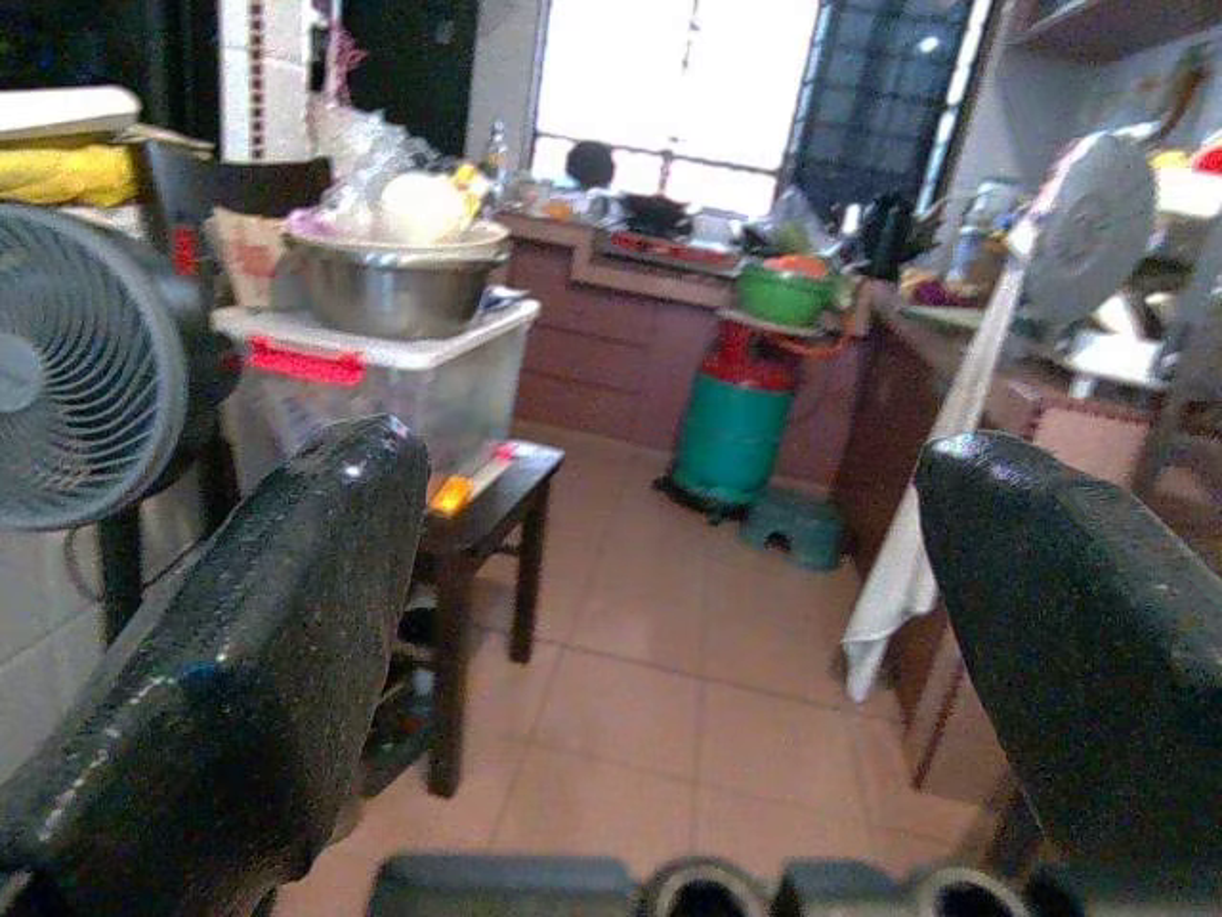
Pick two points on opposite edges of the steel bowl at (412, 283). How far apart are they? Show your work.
Physical size ≈ 22.2 cm
Edge pixels: (301, 287), (485, 282)
Size in pixels = √((485 − 301)² + (287 − 282)²) = 184 px
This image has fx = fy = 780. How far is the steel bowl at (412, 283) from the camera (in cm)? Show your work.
Depth = focal length × physical size ÷ size in pixels = 780 × 22.2 ÷ 184 = 94.1 cm
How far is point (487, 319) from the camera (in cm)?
106.7
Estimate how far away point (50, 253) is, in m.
0.60
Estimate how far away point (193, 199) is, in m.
0.96
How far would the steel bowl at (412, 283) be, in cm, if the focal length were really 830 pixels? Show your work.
Depth = focal length × physical size ÷ size in pixels = 830 × 22.2 ÷ 184 = 100.1 cm
